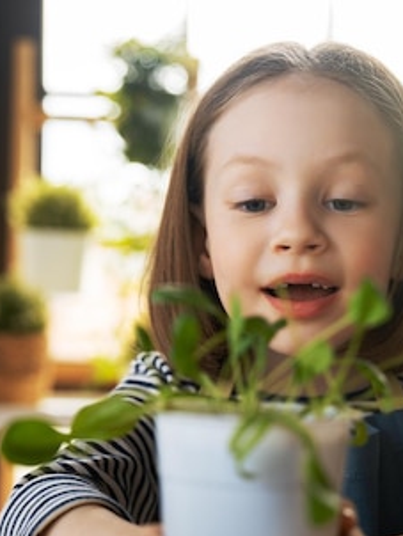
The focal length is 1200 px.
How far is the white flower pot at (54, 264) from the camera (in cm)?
270.5
